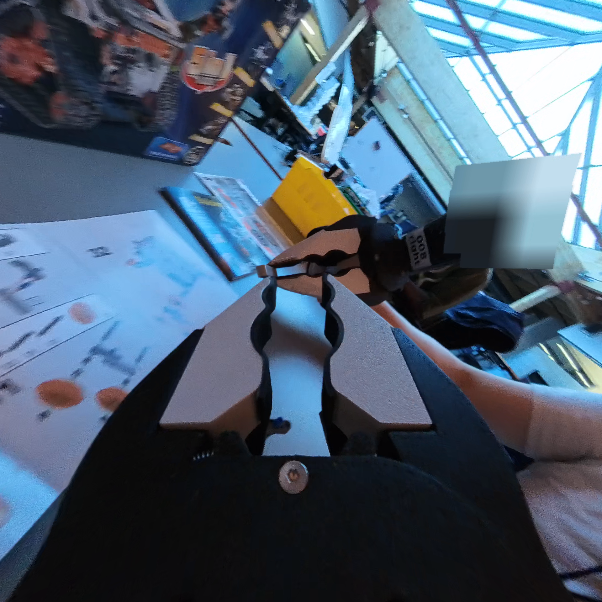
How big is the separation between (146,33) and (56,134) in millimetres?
102

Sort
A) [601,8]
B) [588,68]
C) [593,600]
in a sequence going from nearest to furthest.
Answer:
[593,600] → [601,8] → [588,68]

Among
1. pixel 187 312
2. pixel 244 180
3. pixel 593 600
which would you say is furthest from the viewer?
pixel 244 180

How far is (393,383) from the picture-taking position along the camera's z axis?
7.3 centimetres

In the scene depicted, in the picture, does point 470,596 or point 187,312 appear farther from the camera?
point 187,312

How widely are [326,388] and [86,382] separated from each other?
0.125m

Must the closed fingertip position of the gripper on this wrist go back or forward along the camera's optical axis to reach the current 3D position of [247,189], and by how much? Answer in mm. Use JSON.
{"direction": "forward", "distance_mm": 314}

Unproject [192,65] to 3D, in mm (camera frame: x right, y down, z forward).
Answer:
(-96, -210, 225)

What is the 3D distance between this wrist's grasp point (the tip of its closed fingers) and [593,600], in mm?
390

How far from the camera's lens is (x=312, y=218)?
21.25 inches

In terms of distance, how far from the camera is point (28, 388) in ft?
0.355

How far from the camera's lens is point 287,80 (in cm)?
481.9

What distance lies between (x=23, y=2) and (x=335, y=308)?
22.6 cm

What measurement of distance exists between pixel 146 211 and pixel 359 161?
3.992 meters

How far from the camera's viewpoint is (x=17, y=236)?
5.50 inches

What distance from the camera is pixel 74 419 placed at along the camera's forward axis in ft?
0.372

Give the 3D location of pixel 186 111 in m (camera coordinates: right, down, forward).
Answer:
(-0.119, -0.197, 0.263)

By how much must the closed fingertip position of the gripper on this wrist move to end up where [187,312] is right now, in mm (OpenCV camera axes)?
(-90, 24, 48)

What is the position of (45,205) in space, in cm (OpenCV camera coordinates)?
(-16.8, -6.3, 16.6)

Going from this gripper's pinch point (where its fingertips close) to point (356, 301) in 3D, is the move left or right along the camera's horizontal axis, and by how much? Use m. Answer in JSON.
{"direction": "right", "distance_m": 0.025}

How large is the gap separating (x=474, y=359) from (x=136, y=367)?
5.542m

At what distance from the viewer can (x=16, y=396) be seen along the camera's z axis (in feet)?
0.344

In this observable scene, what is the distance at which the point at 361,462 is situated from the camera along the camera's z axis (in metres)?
0.052

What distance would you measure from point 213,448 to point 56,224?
18.8cm

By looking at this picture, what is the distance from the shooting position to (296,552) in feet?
0.135

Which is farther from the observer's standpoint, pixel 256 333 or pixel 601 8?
pixel 601 8

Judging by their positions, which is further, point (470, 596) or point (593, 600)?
point (593, 600)
